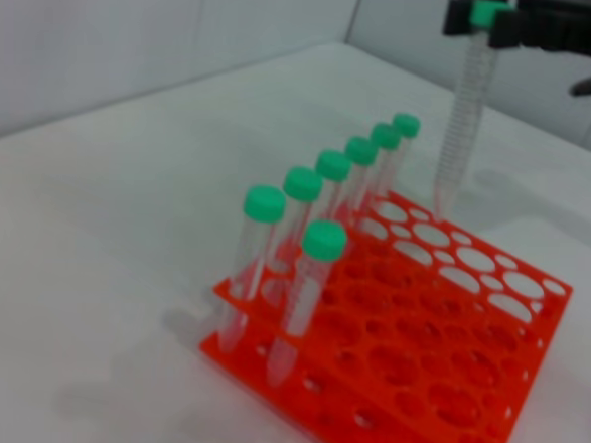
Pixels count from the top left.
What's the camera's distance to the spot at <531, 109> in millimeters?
901 millimetres

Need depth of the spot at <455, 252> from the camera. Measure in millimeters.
437 millimetres

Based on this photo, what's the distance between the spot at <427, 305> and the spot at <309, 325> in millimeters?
106 millimetres

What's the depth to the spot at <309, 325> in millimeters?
321 millimetres

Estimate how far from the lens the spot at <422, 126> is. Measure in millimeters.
769 millimetres

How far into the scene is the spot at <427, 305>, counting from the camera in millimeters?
394 millimetres

